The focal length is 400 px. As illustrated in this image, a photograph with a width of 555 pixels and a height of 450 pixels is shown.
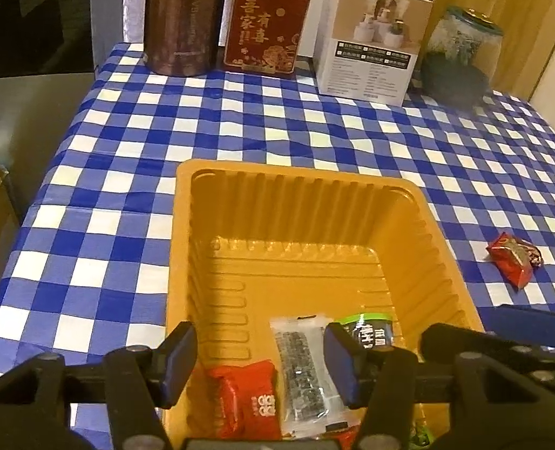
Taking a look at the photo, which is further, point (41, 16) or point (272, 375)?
point (41, 16)

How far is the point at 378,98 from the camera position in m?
0.582

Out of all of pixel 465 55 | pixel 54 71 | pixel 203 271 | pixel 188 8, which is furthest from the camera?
pixel 54 71

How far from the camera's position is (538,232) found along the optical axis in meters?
0.447

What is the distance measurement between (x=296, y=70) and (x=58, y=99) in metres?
0.495

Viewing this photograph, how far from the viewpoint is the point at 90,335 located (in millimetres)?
263

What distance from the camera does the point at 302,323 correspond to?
28.2cm

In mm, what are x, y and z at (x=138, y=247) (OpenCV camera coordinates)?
(-117, 18, 327)

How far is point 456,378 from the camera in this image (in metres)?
0.083

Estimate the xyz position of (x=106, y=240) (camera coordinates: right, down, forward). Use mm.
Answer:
(-147, 13, 324)

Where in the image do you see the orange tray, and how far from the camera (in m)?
(412, 236), 0.336 m

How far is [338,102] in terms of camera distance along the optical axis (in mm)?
568

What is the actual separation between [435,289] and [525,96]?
723mm

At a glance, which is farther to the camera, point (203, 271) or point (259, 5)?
point (259, 5)

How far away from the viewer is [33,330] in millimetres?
253

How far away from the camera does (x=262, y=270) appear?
336 millimetres

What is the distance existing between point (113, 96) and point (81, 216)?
0.220m

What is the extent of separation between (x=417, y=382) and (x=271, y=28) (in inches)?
21.32
